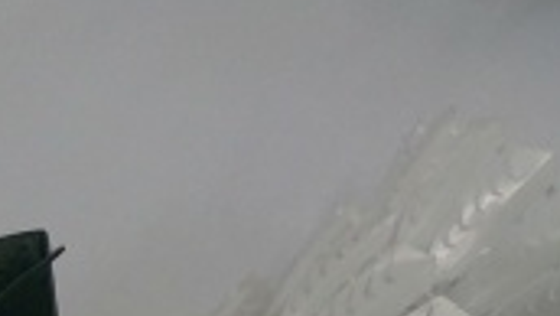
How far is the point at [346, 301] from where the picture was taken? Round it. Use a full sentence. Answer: The range from the camera to the point at [346, 301] is 5in.
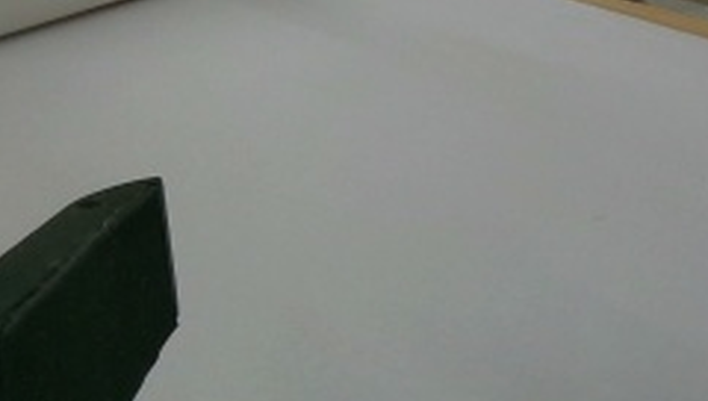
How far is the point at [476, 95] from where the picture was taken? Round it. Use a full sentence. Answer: The range from the camera to the point at [476, 95] is 13in.
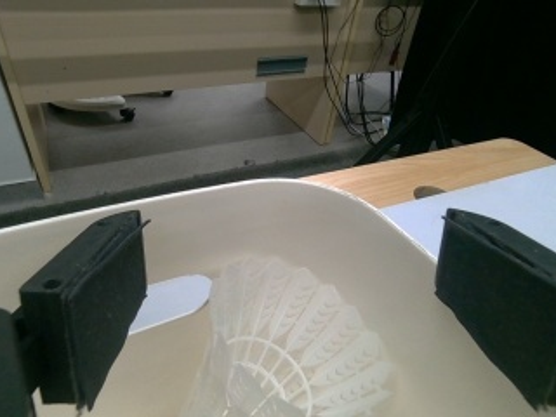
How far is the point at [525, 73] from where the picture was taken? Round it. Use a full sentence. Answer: The range from the camera to the point at [525, 73] is 48in.
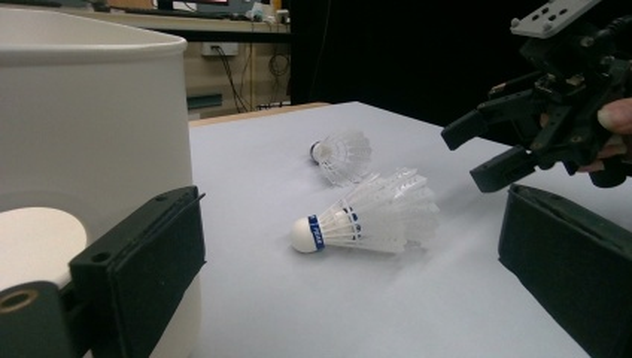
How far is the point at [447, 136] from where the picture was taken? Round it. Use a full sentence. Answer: The range from the camera to the point at [447, 136] is 13in.
